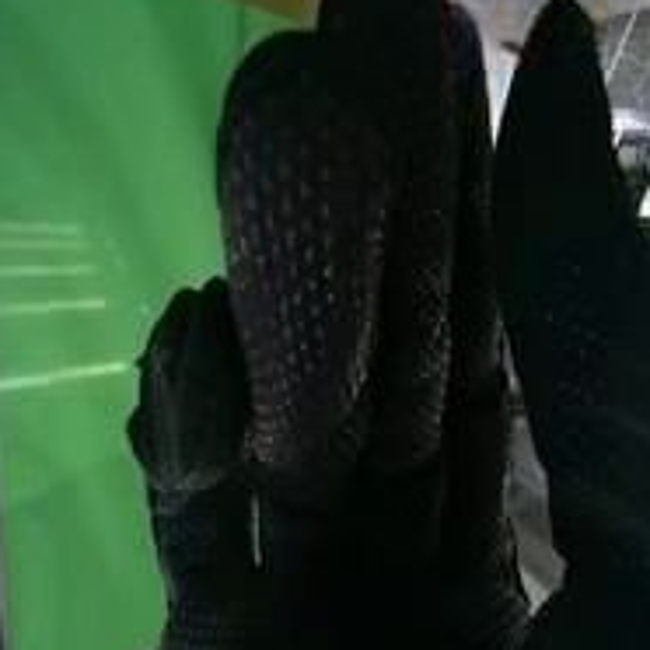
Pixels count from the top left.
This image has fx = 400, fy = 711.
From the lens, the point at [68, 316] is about 1059 millimeters away.
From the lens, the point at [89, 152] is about 1034 millimeters away.
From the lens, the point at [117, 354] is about 1132 millimeters away.
